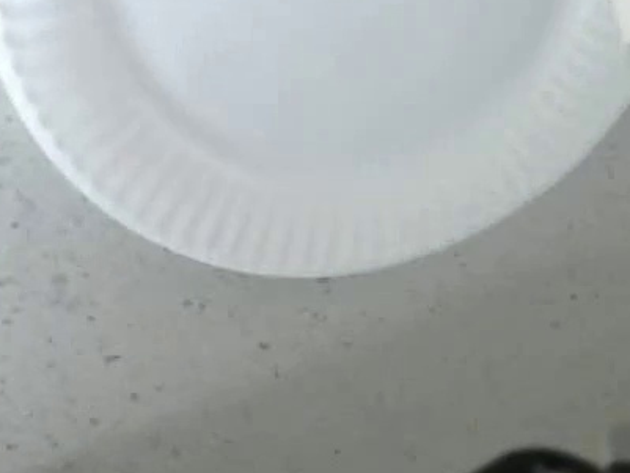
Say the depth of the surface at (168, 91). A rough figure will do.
Somewhere near 15 inches.
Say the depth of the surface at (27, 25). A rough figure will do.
Somewhere near 14 inches.
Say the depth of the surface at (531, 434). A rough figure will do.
Somewhere near 21 inches.
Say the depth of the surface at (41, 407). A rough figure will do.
Somewhere near 18 inches.
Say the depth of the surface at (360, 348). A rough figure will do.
Somewhere near 19 inches.
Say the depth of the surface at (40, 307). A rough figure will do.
Somewhere near 16 inches.
